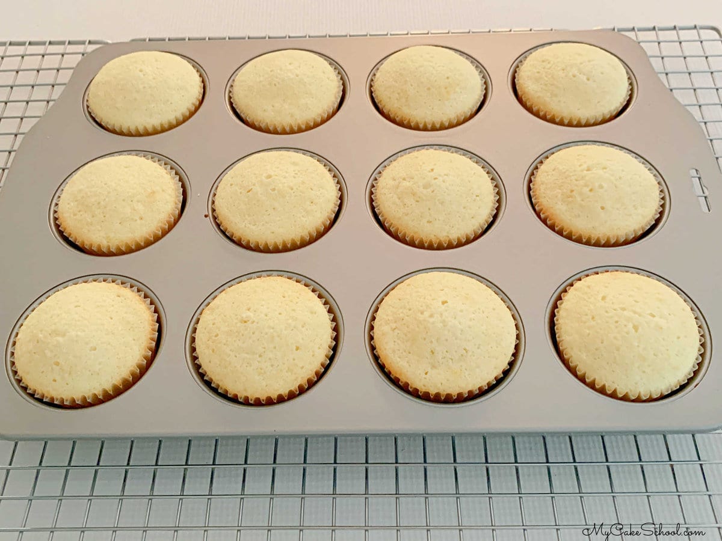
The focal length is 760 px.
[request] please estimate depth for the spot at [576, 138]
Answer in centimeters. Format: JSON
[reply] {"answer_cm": 38.2}
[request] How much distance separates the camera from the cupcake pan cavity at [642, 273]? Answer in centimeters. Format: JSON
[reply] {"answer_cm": 34.4}
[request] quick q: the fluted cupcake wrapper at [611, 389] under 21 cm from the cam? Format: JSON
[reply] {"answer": false}
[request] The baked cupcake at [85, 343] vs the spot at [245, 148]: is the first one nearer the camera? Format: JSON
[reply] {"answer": true}
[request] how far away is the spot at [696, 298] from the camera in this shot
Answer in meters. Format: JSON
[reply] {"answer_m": 0.336}
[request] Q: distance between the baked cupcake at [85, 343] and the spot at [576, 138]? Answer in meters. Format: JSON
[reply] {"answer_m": 0.252}
